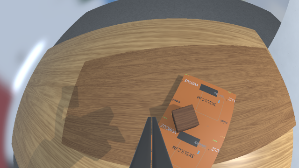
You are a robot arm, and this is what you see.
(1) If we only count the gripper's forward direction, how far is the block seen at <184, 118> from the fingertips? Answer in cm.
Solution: Approximately 4.0 cm
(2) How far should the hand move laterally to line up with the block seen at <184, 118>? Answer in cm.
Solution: Right by 4.7 cm
